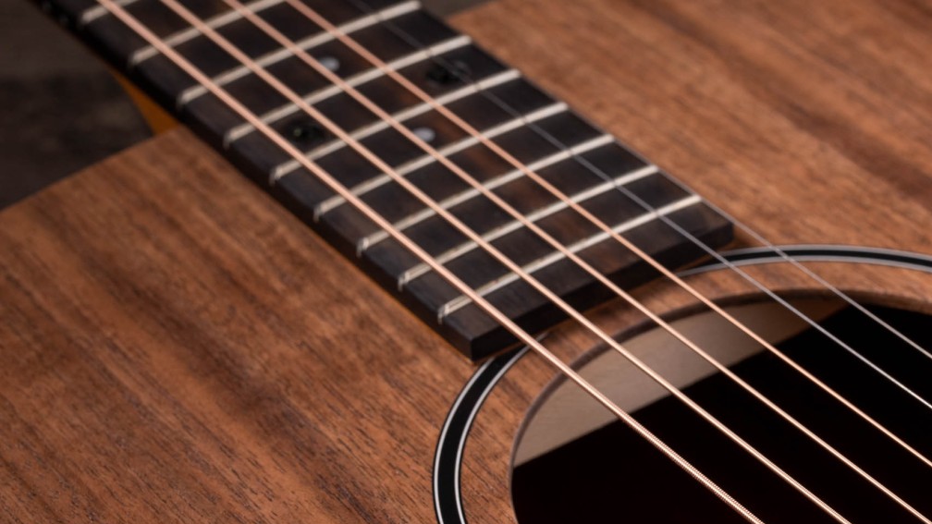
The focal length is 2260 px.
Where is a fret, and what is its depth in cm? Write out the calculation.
Position in the image: (563, 253)
Edge pixels: (437, 311), (697, 196)
Size in the image = sqrt((697 - 437)^2 + (311 - 196)^2) = 284 px
Real size ≈ 4.8 cm
Depth = focal length * real size / size in the image = 2260 * 4.8 / 284 = 38.2 cm
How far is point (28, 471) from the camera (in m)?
0.351
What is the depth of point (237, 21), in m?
0.431
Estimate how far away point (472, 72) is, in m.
0.421
